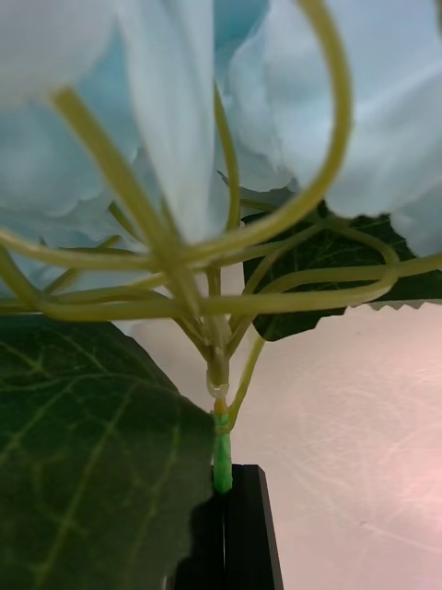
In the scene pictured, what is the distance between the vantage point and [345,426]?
0.117m

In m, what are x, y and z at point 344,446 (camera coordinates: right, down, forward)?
(0.042, 0.049, 0.118)

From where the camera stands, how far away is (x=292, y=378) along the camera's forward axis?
0.368 ft

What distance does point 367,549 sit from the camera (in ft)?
0.421

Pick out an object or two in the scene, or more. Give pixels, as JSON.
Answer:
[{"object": "hydrangea stem", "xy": [222, 452]}]

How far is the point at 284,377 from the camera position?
0.368ft

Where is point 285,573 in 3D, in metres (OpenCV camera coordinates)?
(0.025, 0.101, 0.130)

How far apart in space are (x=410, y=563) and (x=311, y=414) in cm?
7.3

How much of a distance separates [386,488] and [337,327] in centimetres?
6.2

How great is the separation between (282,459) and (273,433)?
0.010 meters

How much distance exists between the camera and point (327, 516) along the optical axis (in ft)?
0.409

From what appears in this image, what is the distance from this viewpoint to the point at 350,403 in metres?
0.115

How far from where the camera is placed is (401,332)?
0.359ft

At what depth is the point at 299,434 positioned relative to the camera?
11.7 centimetres
